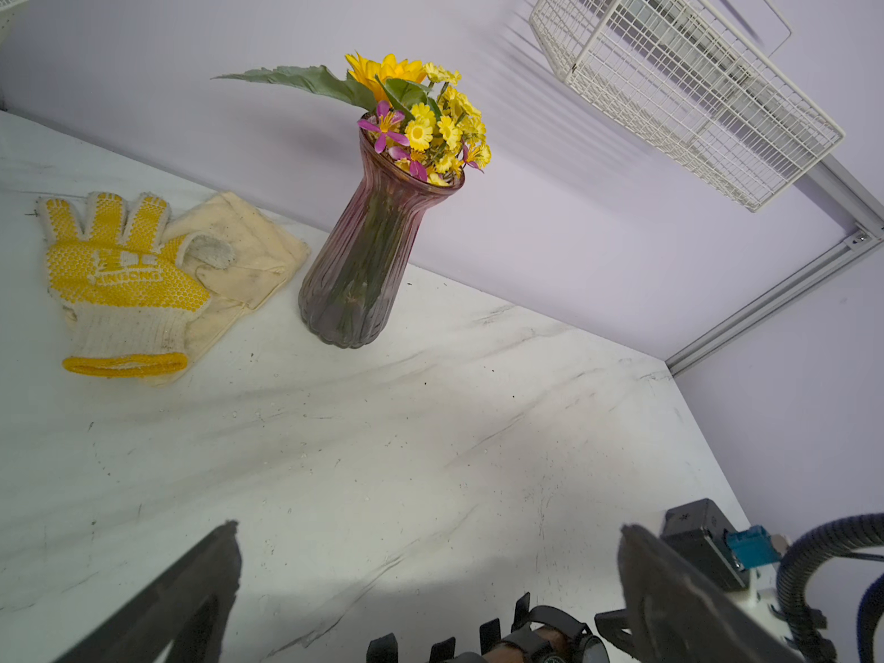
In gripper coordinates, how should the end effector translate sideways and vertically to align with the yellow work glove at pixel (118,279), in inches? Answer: The gripper should go 10.8in to the left and 0.9in down.
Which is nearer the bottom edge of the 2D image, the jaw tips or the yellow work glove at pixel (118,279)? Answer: The jaw tips are closer to the bottom edge than the yellow work glove at pixel (118,279).
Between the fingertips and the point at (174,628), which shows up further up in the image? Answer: In the image, the fingertips appear further up.
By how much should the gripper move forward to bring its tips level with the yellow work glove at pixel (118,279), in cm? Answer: 25.1cm or so.
